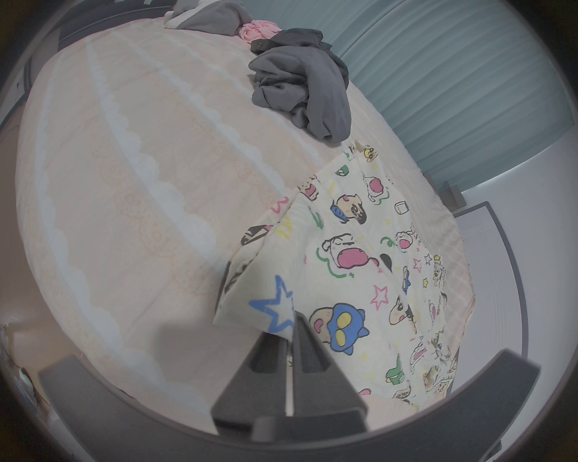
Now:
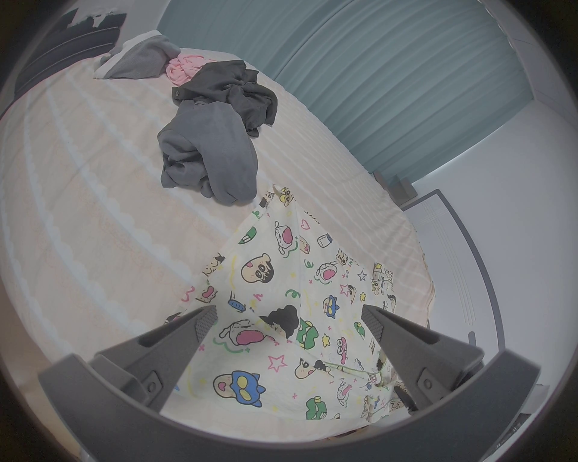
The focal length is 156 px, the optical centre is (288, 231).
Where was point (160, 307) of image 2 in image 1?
[237, 209]
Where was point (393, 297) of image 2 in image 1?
[445, 295]
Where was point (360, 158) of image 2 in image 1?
[412, 157]
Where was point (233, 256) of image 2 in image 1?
[331, 182]
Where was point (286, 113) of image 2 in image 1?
[349, 93]
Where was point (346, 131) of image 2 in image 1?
[401, 126]
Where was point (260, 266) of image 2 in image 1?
[353, 206]
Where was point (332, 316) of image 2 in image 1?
[405, 291]
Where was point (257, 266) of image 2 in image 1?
[351, 204]
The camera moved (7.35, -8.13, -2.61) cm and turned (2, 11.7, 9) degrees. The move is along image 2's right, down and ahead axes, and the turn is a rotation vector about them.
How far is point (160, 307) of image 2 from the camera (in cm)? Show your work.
Match in image 1: (237, 209)
Lens distortion: too large to triangulate
Estimated depth ≈ 12.1 cm
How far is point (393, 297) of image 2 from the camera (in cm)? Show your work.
Match in image 1: (445, 295)
Lens distortion: too large to triangulate
Estimated depth ≈ 42.2 cm
